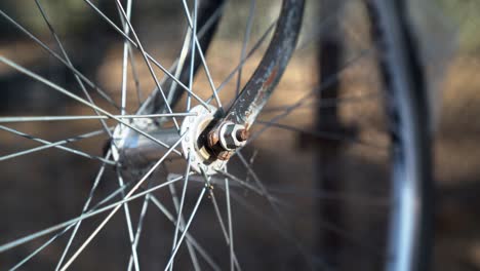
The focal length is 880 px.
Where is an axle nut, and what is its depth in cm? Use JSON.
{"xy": [233, 136], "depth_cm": 47.2}
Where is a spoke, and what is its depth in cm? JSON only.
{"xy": [245, 59], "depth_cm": 55.6}
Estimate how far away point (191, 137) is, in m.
0.476
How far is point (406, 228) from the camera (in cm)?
70.5
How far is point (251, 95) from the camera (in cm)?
49.7
